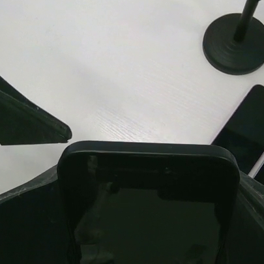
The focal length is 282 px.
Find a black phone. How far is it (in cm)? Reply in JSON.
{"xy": [148, 220], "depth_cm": 11.3}
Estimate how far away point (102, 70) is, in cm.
48.5
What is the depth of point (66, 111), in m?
0.469
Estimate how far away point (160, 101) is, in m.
0.461
